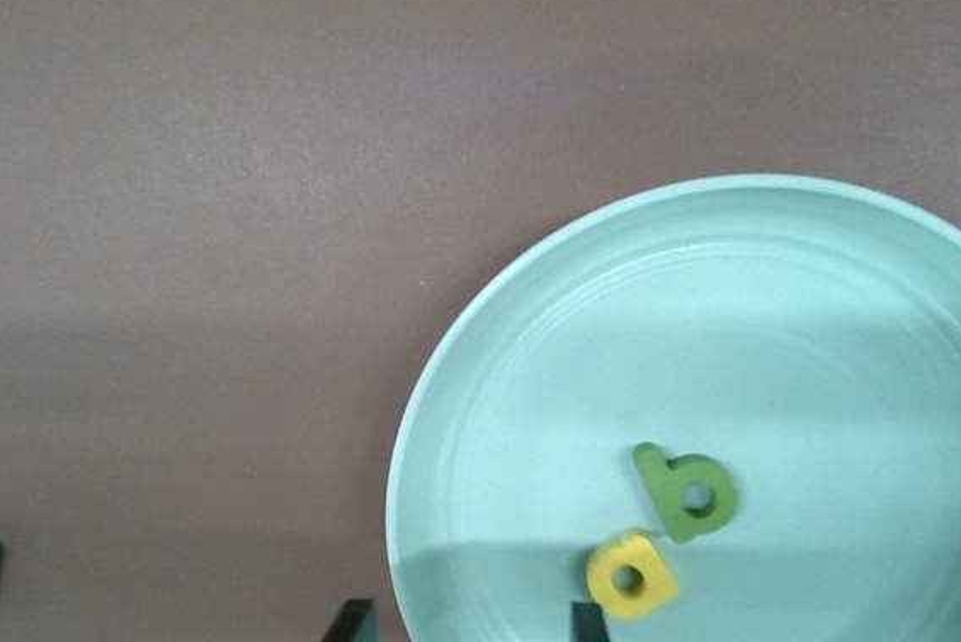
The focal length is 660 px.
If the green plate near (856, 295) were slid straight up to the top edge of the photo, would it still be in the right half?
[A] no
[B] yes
B
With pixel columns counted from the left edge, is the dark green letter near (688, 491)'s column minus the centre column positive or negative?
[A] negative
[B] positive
B
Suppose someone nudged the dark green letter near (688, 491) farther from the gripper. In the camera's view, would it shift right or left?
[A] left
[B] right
B
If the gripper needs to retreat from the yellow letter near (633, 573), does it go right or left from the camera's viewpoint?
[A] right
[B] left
B
